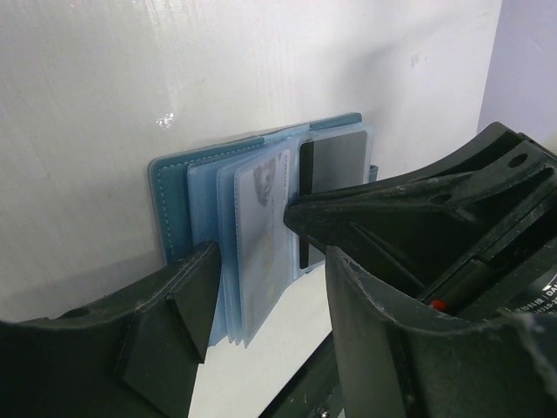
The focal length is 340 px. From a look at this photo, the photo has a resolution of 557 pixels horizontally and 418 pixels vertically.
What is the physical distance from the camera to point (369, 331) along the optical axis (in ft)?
0.232

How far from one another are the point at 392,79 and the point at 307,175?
0.418 feet

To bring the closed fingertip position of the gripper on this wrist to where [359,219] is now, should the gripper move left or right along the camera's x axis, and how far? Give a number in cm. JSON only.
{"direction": "right", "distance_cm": 4.4}

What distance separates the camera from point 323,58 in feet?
0.630

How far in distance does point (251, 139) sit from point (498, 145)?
0.124m

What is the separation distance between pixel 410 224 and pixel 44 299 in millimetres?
151

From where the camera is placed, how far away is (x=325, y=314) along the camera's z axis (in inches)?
11.36

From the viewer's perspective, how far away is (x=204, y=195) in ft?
0.462

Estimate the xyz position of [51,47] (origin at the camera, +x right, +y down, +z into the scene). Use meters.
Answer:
(-0.066, -0.047, 0.097)

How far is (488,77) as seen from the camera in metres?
0.528

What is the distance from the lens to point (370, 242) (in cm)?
17.3

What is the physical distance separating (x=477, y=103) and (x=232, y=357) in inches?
19.37

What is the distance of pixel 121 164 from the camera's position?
4.77 inches

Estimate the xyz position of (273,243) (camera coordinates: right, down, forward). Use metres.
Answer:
(-0.005, 0.017, 0.185)

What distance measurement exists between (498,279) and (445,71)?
27.6 cm

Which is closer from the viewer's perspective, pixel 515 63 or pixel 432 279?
pixel 432 279

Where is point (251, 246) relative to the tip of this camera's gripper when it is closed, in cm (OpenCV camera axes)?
(-1.0, 0.0, 1.3)

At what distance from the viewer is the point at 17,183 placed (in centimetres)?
9.9

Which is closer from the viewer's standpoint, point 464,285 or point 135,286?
point 135,286

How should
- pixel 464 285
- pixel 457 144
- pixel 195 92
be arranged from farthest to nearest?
1. pixel 457 144
2. pixel 464 285
3. pixel 195 92

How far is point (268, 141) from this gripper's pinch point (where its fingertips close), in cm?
5.7

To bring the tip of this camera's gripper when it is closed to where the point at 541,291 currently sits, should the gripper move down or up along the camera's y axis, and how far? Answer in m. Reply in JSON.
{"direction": "down", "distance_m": 0.020}

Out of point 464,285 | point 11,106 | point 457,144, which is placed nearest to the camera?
point 11,106

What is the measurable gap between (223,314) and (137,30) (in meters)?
0.126

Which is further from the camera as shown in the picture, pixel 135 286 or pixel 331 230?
pixel 331 230

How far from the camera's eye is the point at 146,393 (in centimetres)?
7.1

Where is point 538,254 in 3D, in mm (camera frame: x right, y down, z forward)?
(106, 18, 140)
